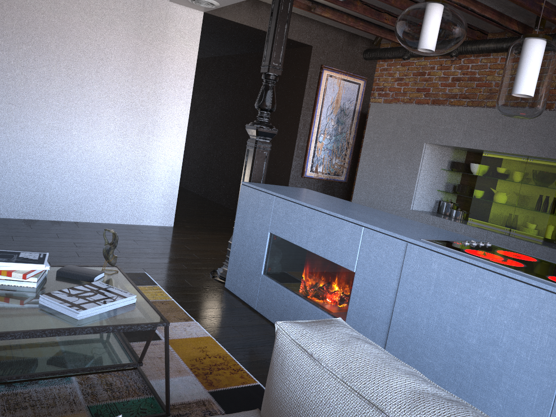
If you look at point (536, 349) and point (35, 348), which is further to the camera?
point (35, 348)

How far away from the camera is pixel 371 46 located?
681 cm

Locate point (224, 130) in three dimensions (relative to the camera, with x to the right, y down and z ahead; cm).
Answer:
(-88, -127, 821)

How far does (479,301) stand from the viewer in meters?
2.02

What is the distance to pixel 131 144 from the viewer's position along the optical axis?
5.36 meters

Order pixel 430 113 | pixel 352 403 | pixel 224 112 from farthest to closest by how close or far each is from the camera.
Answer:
pixel 224 112 > pixel 430 113 > pixel 352 403

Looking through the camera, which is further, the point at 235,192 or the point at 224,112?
the point at 224,112

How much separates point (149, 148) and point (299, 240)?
2.97m

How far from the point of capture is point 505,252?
94.6 inches

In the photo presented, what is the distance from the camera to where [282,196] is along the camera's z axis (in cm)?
326

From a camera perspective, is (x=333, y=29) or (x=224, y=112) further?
(x=224, y=112)

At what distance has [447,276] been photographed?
2157 mm

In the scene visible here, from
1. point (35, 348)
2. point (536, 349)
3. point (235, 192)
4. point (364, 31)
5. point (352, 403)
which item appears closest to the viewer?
point (352, 403)

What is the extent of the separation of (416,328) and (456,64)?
4428 millimetres

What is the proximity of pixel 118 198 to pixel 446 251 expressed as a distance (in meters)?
4.07

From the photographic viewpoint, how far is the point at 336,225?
9.16ft

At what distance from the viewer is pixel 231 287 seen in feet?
12.3

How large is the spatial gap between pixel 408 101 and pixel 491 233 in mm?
2475

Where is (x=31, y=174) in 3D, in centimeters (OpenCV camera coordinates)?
(-242, -33, 490)

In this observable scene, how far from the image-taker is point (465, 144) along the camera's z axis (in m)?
4.82

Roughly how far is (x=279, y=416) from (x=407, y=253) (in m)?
1.23

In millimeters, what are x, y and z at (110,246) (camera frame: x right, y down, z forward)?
(-816, 186, 2420)

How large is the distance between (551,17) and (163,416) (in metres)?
4.44
